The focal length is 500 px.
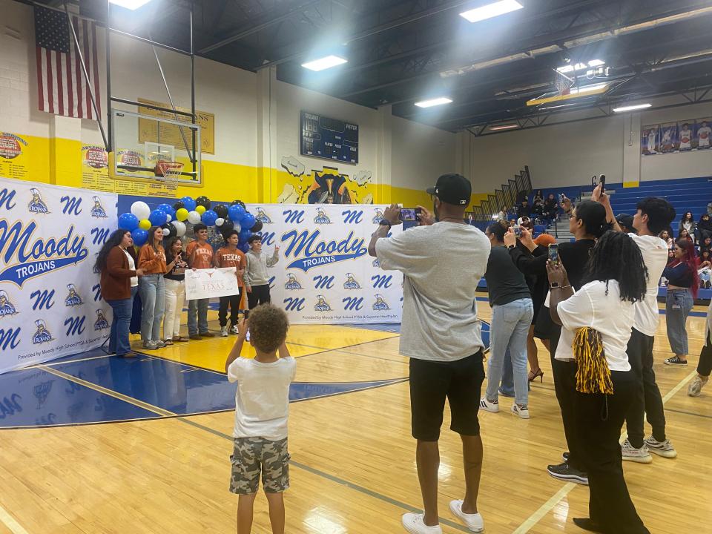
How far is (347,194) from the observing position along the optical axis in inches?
626

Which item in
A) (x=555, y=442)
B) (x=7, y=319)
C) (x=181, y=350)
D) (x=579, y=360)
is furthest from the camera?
(x=181, y=350)

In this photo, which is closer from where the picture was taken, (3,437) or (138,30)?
(3,437)

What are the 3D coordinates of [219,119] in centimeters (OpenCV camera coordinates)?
(-340, -367, 1247)

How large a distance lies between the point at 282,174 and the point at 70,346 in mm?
8408

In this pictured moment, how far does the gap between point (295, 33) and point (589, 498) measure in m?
12.0

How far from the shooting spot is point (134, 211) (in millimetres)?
7094

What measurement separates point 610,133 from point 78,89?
55.9 ft

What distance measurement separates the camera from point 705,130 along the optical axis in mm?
16422

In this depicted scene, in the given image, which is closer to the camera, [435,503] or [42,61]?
[435,503]

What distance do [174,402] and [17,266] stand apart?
2737 mm

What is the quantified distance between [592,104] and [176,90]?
43.9 ft

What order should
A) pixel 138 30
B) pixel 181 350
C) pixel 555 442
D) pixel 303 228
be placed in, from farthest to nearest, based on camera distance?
pixel 138 30 > pixel 303 228 > pixel 181 350 > pixel 555 442

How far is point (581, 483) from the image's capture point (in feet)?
10.1

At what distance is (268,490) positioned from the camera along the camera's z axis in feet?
7.32

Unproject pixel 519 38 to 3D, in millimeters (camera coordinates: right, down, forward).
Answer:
(3839, -5354, 11797)

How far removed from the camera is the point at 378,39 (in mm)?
12500

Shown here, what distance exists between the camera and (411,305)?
237cm

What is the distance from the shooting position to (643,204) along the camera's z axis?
3229 millimetres

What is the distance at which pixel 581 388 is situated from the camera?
2322 mm

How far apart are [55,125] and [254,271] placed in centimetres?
504

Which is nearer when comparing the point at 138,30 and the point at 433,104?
the point at 138,30

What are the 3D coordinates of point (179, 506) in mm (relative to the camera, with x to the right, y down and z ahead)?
(-970, 1321, 2768)
